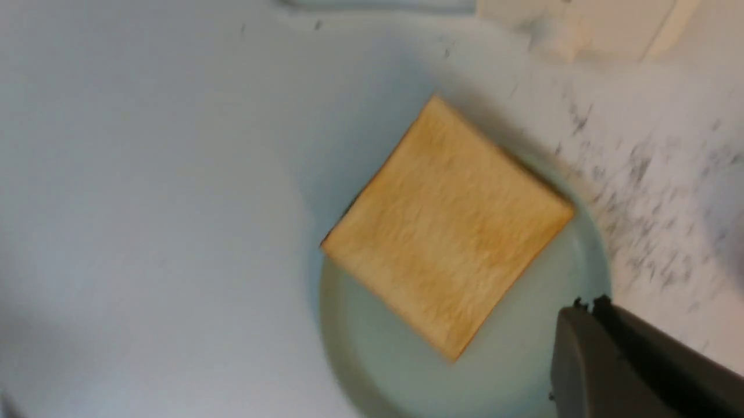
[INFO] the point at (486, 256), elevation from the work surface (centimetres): 4
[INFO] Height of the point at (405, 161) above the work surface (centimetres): 4
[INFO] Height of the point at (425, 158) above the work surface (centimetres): 4
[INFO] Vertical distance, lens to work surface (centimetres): 36
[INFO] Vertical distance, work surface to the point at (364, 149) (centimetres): 0
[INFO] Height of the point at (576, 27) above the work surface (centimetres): 6
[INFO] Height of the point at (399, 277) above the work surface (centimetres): 4
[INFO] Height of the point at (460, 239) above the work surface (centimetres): 4
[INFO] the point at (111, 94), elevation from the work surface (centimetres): 0
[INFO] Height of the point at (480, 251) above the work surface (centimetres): 4
